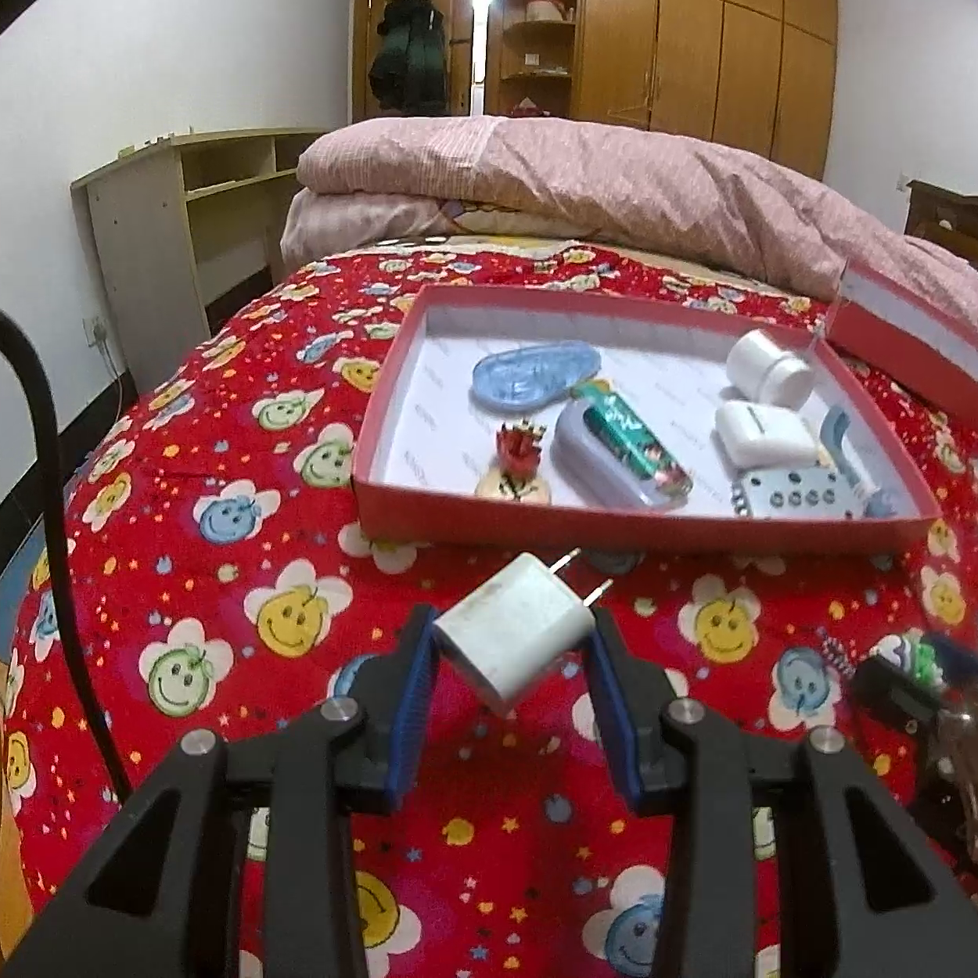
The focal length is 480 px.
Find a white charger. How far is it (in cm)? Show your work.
Location: (511, 626)
Edge pixels: (488, 579), (561, 654)
Span in pixels = √((561 - 488)² + (654 - 579)²) = 105 px
Actual span ≈ 2.4 cm
Depth = focal length · actual span / span in pixels = 480 · 2.4 / 105 = 11.0 cm
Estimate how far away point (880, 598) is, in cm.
17.6
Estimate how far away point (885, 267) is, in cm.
53.0
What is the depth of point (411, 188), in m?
0.614
